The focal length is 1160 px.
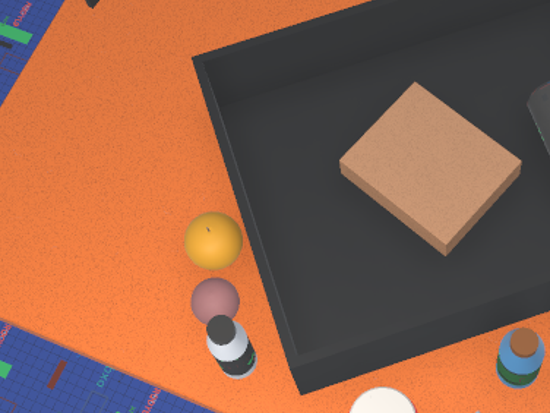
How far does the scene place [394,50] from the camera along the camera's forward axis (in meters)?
1.490

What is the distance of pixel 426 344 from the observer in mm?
1307

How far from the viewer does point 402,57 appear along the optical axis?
4.880 ft

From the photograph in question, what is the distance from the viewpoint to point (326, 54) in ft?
4.761

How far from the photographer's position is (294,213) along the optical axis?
142.3cm

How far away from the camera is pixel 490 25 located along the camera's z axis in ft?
4.890

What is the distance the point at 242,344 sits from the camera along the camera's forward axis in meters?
1.270

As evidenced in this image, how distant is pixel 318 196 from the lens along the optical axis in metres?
1.427

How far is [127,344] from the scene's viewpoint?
1.387m
